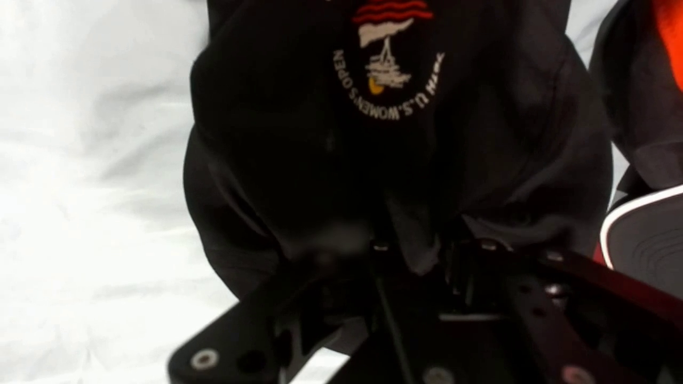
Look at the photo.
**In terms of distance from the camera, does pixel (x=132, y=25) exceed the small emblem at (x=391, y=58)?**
yes

